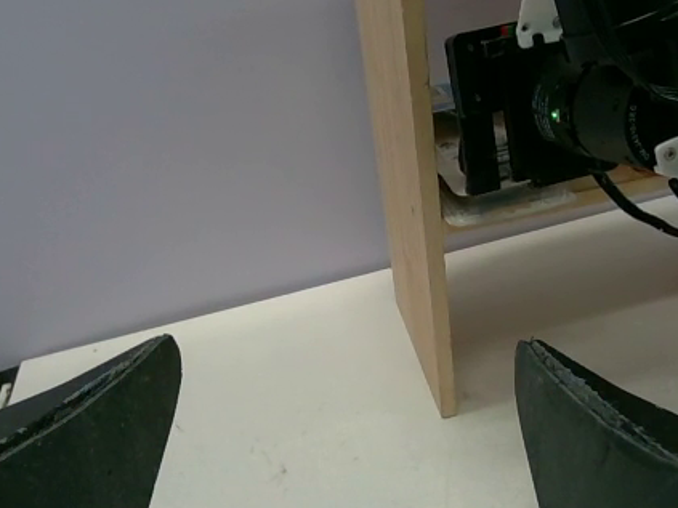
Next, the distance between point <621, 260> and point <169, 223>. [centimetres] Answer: 54.5 cm
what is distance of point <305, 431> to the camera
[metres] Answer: 0.609 m
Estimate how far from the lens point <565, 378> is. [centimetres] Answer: 11.2 cm
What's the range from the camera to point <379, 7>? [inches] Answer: 18.5 in
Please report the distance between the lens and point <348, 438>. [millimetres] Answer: 593 mm
